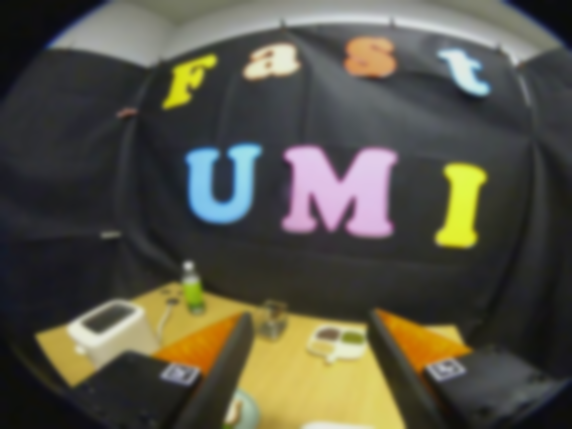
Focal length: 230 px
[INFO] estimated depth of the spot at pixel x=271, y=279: 81 centimeters
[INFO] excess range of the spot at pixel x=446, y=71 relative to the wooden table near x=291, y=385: 16 centimeters
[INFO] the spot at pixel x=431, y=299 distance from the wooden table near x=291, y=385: 55 centimeters
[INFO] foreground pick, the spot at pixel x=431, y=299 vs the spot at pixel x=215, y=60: The spot at pixel x=431, y=299
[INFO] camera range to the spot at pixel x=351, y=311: 72 centimeters
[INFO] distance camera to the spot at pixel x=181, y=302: 79 centimeters
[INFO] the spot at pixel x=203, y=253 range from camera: 90 centimeters
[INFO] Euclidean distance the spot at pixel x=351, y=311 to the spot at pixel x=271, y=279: 31 centimeters
